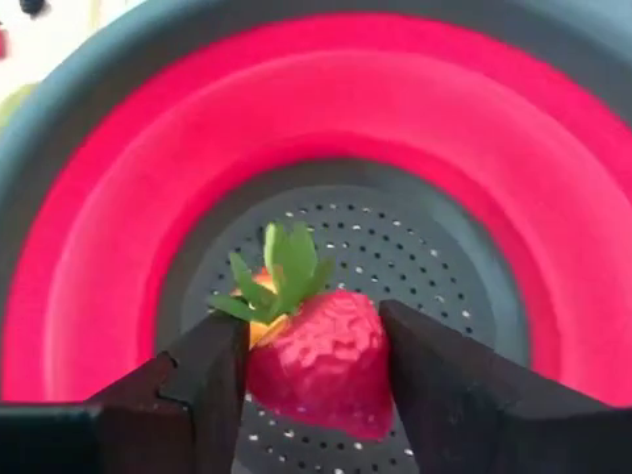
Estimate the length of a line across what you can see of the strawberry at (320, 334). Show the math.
Physical size ≈ 3.5 cm
Endpoints: (251, 394), (365, 296)
Size in the image = sqrt((365 - 251)^2 + (394 - 296)^2) = 150 px
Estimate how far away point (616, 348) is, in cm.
12.1
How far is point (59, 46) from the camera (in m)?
0.388
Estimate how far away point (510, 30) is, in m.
0.119
